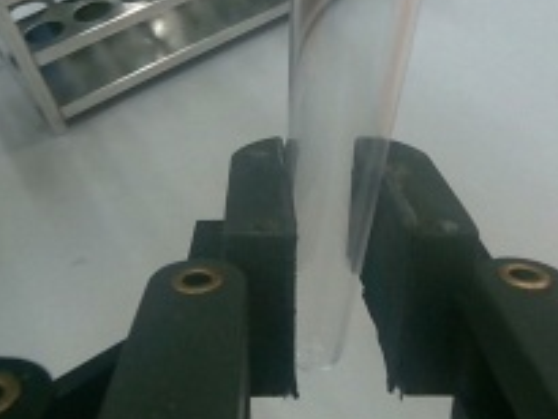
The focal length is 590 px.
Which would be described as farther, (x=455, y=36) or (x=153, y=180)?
(x=455, y=36)

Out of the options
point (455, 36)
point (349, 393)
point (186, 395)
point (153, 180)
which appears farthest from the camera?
point (455, 36)

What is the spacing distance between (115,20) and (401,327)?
23.0 centimetres

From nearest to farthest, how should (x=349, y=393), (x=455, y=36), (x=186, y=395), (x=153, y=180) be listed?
(x=186, y=395)
(x=349, y=393)
(x=153, y=180)
(x=455, y=36)

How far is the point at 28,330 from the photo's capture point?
0.210 metres

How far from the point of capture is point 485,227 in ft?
0.705

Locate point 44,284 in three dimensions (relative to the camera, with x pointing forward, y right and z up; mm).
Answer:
(223, -88, -28)

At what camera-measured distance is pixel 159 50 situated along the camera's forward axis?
29.3 cm

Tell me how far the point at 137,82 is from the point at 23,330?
134 millimetres

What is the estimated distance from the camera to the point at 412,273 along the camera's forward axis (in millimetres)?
76

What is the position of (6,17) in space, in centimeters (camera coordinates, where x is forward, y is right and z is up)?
(23.8, -11.1, 7.8)

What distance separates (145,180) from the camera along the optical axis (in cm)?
25.4

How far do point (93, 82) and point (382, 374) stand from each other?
0.191m

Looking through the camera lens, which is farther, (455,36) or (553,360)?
(455,36)

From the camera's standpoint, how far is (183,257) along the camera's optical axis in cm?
22.4

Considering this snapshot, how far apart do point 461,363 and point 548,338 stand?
0.061 ft

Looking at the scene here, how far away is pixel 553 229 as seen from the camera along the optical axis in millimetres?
210

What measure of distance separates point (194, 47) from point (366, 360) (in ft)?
0.602

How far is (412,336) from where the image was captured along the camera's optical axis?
0.263 ft

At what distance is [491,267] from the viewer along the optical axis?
0.077 m

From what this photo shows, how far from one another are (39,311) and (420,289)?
0.175 meters

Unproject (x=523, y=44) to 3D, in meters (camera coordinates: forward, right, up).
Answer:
(0.284, 0.119, 0.080)

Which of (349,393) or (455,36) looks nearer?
(349,393)
